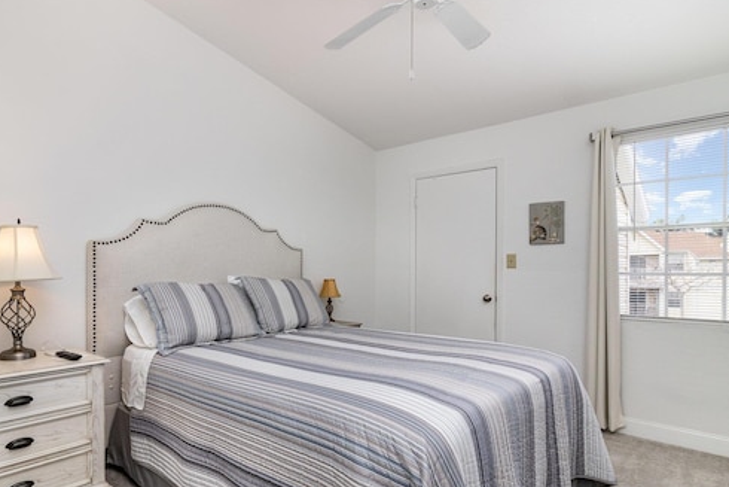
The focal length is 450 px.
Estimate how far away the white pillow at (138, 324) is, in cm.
263.9
